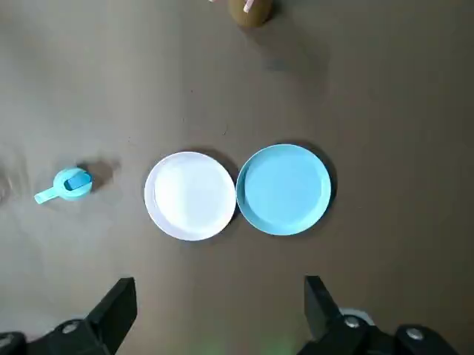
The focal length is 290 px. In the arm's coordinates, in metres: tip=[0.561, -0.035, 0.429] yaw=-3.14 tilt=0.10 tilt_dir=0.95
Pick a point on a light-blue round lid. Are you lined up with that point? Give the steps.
Light-blue round lid: at (284, 183)
Going straight down, the gripper lands at: (246, 166)
Offset right in the image ≈ 0.074 m
Offset up in the image ≈ -0.036 m
Image right, in the arm's axes = (cos(yaw), sin(yaw)) = (cos(-3.14), sin(-3.14)) = (-1.000, -0.002)
Image up, in the arm's axes = (-sin(yaw), cos(yaw)) = (0.002, -1.000)
Move = offset right × image right + offset up × image up = 0.074 × (-1.000, -0.002) + (-0.036) × (0.002, -1.000) = (-0.074, 0.036) m
Target = tip + move = (0.561, -0.035) + (-0.074, 0.036) = (0.487, 0.001) m
Distance to move = √((-0.074)² + 0.036²) = 0.082 m
Lined up (within 0.02 m)? 0.082 ≥ 0.02, so no
